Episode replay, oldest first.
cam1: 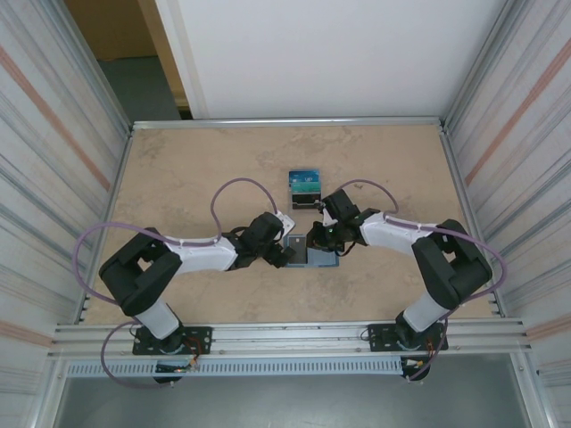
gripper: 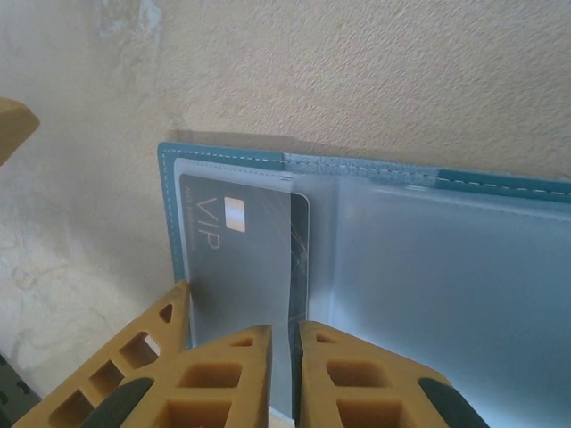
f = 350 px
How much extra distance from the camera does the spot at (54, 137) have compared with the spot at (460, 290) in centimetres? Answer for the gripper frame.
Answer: 10.6
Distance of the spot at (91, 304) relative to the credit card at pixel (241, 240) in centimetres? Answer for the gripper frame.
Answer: 15.4
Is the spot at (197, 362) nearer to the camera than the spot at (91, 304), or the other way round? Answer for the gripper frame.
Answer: spot at (197, 362)
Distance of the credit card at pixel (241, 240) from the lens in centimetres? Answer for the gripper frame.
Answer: 11.9
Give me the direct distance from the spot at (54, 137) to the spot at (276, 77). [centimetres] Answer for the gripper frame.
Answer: 15.2
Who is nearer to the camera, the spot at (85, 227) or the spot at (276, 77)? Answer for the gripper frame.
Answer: spot at (276, 77)
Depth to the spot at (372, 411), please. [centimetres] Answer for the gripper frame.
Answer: 6.0
